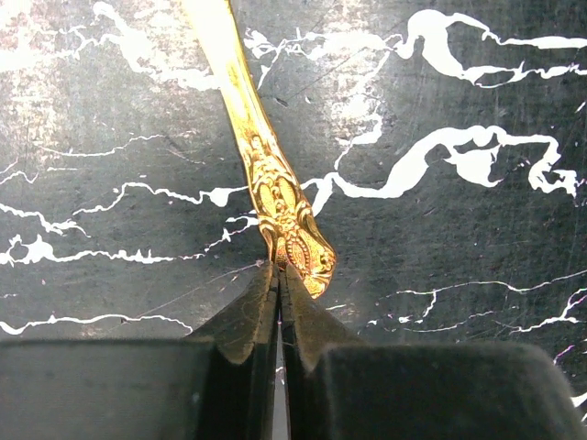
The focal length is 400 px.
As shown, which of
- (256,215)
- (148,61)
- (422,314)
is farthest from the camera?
(422,314)

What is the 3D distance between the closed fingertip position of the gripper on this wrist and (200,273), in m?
0.030

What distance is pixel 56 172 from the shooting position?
13.4 cm

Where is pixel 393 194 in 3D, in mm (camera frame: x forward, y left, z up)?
(152, -38, 10)

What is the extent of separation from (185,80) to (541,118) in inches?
5.12

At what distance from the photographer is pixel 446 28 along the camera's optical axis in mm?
135

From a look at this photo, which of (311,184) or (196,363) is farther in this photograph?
(311,184)

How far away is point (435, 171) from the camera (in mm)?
151

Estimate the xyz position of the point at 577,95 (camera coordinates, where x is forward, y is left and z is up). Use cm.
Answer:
(14.8, -10.5, 4.6)

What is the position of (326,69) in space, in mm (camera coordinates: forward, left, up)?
(135, -11, 51)

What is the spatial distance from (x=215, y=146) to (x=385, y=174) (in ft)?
0.207

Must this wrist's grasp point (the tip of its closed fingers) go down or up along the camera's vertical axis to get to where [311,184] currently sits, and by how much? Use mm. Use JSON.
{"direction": "up", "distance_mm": 32}

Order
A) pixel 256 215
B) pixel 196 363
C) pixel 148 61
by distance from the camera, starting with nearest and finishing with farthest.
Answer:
1. pixel 196 363
2. pixel 148 61
3. pixel 256 215

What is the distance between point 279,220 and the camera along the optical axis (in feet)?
0.470

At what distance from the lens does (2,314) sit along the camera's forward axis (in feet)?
0.485

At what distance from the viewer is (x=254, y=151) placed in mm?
137

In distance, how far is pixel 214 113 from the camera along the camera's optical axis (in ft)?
0.442

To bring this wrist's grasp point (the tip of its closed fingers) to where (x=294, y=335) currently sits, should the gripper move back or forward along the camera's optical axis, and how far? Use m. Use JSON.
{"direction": "back", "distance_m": 0.068}

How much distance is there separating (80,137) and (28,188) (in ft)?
0.087

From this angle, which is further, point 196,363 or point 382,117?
point 382,117

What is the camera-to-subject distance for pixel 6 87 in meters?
0.124

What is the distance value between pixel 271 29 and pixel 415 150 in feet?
0.216

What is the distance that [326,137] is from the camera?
142mm

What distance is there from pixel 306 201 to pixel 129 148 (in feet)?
0.211

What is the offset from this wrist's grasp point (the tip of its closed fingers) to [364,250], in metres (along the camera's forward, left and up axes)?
(0.008, -0.034, 0.007)

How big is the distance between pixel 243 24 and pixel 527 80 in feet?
0.338

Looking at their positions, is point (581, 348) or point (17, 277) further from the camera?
point (581, 348)
